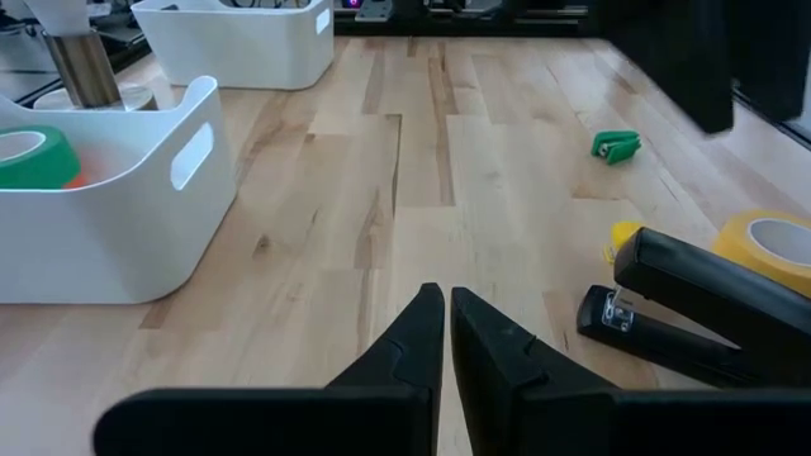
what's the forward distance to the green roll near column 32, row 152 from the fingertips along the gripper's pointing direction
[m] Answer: 0.153
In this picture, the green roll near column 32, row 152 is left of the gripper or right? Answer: left
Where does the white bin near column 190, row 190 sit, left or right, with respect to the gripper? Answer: left
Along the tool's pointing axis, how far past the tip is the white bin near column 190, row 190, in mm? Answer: 128
